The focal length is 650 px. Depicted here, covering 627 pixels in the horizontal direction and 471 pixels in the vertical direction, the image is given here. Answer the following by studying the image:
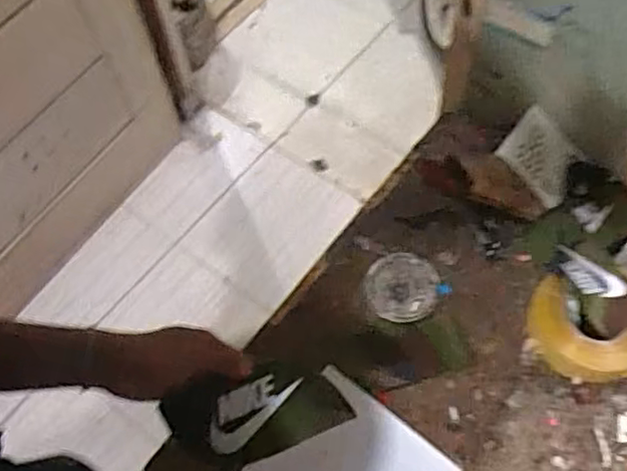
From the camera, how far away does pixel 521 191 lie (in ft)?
3.071

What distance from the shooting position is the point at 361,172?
6.225ft

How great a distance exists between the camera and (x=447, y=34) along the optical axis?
6.793 ft

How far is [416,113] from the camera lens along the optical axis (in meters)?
1.987

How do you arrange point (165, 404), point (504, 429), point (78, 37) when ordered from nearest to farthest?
1. point (165, 404)
2. point (504, 429)
3. point (78, 37)

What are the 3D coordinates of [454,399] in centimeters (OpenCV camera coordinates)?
(18.7, 21.6, 85.2)

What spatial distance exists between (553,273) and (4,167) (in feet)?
4.314

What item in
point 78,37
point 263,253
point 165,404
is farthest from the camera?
point 263,253

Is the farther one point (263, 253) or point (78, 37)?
point (263, 253)

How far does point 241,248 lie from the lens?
5.946 ft

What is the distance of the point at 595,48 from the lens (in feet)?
2.681

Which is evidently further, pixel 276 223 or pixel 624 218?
pixel 276 223

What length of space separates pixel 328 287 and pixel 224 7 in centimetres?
185.3

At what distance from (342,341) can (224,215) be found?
1061mm

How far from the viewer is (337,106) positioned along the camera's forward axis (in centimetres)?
208.5

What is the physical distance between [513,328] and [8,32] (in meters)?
1.295

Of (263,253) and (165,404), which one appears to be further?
(263,253)

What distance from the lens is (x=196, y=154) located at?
2059mm

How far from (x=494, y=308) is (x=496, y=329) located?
0.031m

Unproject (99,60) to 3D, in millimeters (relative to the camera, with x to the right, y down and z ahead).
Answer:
(-523, -427, 1587)

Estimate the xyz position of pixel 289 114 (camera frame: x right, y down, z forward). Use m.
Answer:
(-0.078, -0.390, 2.096)

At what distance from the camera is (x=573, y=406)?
32.84 inches

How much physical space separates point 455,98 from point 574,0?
30.3 cm
